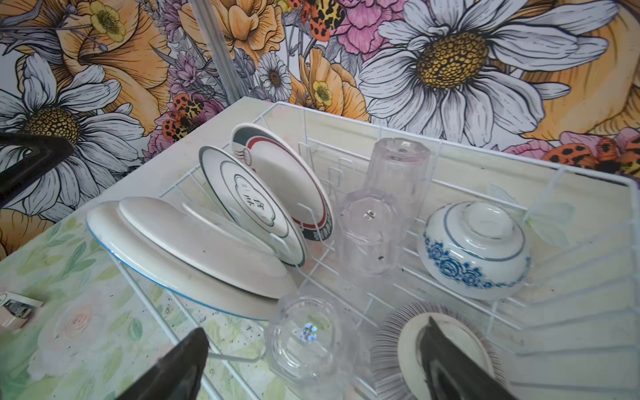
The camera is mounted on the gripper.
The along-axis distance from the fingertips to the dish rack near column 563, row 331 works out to 9.2 cm.
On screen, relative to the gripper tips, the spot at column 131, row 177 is higher.
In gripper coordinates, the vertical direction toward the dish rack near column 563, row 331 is down.
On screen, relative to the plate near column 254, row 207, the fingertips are lower.
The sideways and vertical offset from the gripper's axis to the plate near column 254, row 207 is 7.6 cm left and 4.3 cm down.
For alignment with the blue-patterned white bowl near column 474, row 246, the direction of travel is right.
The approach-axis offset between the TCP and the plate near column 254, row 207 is 21.1 cm.
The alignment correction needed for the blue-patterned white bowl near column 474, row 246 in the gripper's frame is 16.3 cm right and 4.2 cm down.
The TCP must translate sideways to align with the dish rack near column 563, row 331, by 26.4 cm right.
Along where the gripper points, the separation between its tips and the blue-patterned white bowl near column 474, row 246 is 12.2 cm.
